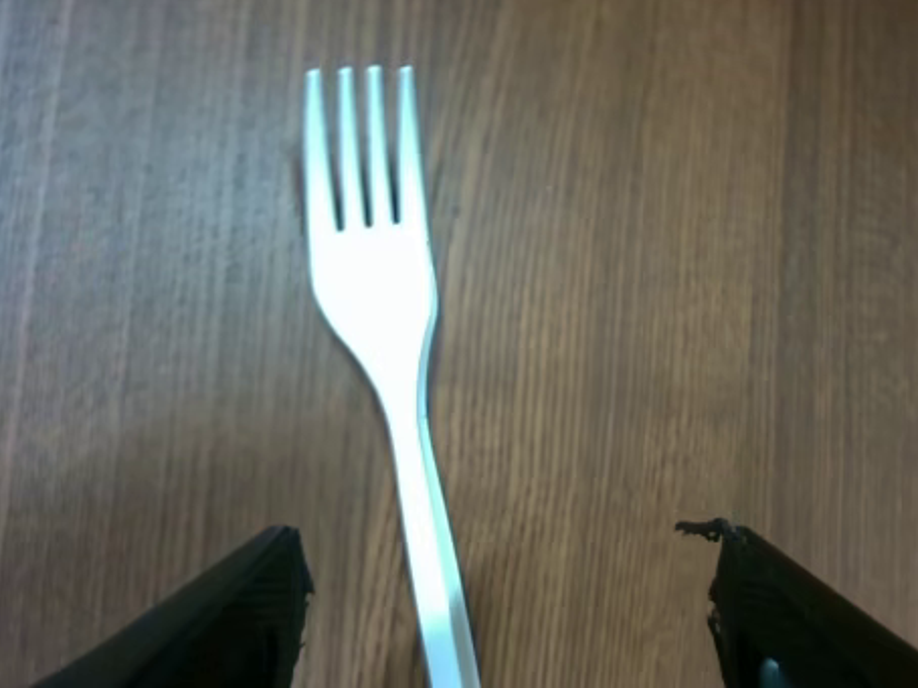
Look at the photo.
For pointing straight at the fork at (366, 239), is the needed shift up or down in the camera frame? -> up
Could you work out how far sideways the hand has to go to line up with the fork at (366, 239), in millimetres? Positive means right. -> -32
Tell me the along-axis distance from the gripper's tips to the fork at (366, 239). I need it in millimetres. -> 70
